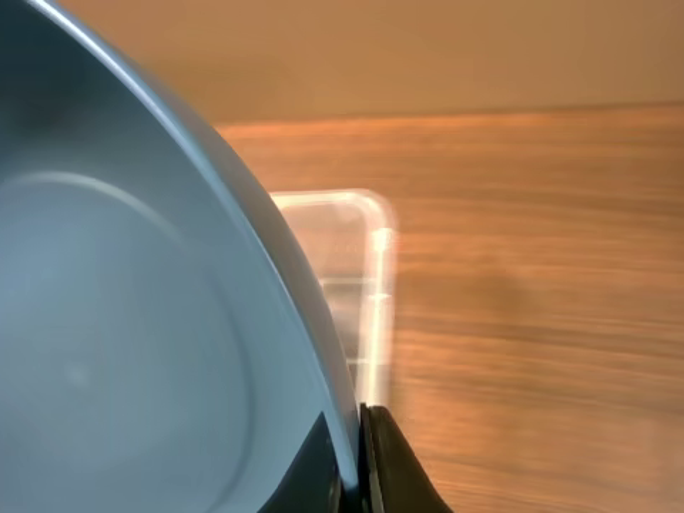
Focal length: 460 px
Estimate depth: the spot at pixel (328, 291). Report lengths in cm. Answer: Approx. 42.5 cm
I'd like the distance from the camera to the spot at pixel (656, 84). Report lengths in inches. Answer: Approx. 15.8 in
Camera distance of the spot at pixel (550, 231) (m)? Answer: Approx. 0.398 m
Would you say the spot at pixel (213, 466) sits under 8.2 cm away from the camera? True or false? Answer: False
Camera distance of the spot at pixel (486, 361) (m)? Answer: Approx. 0.369 m
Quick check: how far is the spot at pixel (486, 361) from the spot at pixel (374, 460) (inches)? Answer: Approx. 12.9 in
